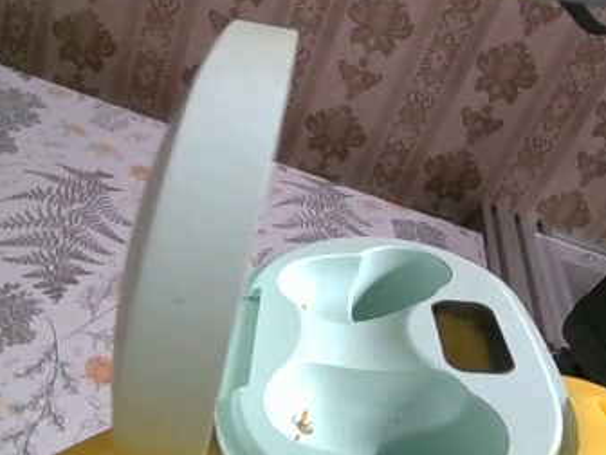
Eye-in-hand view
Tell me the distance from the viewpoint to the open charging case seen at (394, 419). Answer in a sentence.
Seen from the camera, the open charging case seen at (394, 419) lies at a depth of 0.079 metres.

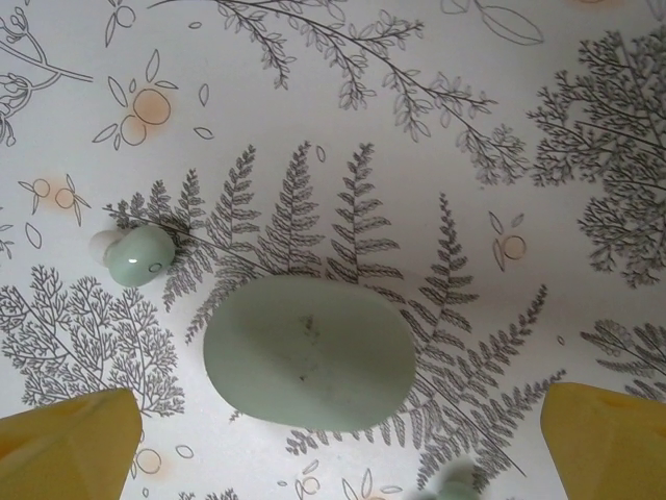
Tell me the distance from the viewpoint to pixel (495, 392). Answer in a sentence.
Seen from the camera, pixel (495, 392) lies at a depth of 0.132 metres.

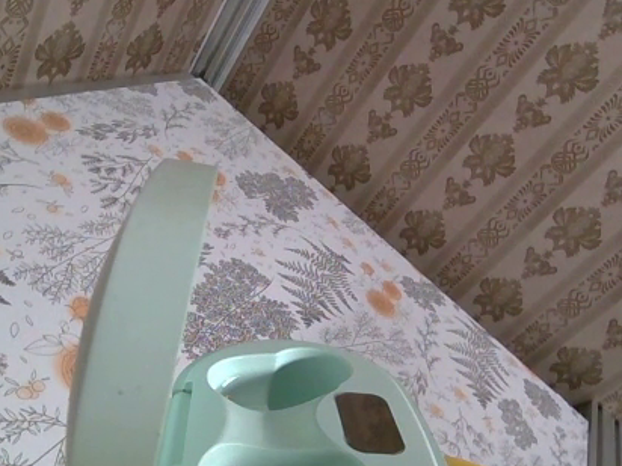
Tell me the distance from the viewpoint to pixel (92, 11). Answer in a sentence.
Seen from the camera, pixel (92, 11) lies at a depth of 0.641 metres.

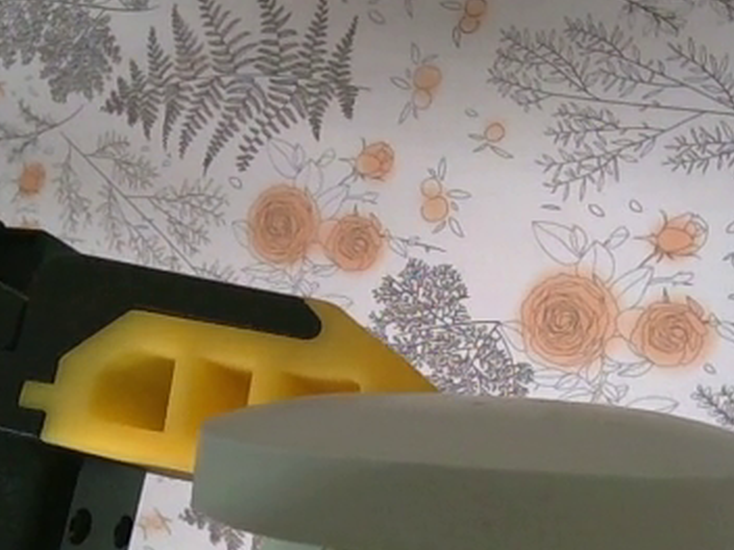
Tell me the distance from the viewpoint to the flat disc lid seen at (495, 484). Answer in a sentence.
Seen from the camera, the flat disc lid seen at (495, 484) lies at a depth of 0.064 metres.

